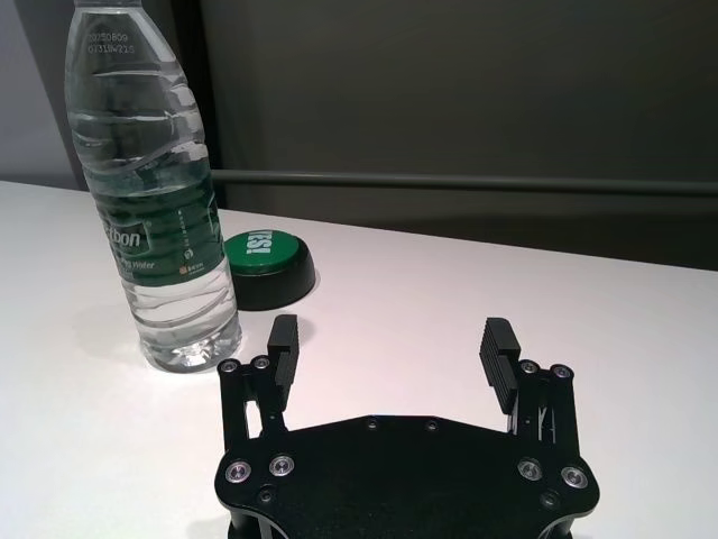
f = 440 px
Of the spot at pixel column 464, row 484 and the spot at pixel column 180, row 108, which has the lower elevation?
spot at pixel column 464, row 484
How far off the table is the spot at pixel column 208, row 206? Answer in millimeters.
103
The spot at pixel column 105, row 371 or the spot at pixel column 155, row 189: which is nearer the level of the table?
spot at pixel column 105, row 371
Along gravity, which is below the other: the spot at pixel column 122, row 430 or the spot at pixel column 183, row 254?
spot at pixel column 122, row 430
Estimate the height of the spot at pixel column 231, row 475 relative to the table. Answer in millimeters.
103
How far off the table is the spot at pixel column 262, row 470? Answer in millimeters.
104
